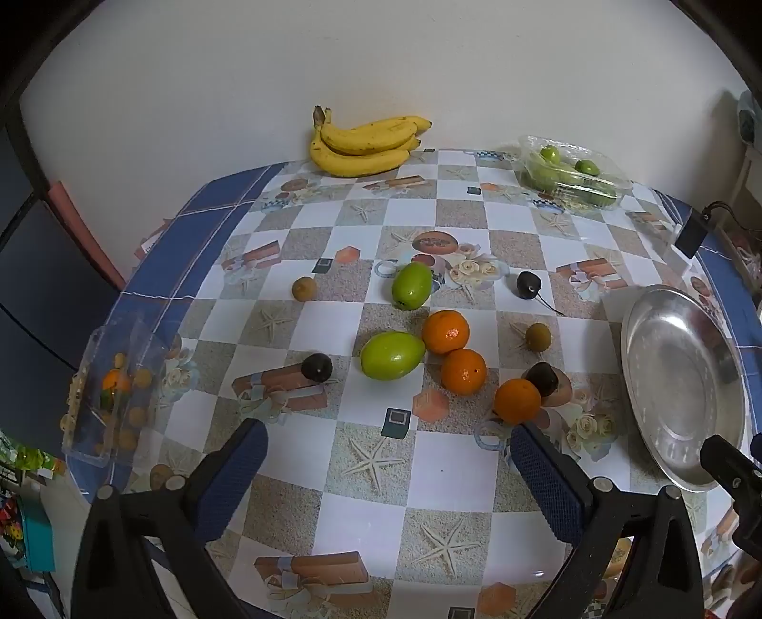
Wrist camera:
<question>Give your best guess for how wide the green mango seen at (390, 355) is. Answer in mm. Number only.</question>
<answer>52</answer>
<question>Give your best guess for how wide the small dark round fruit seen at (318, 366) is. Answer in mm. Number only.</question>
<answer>26</answer>
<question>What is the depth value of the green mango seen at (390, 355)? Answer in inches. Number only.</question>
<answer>9.1</answer>
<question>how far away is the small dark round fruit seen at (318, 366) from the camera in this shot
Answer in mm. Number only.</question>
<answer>250</answer>
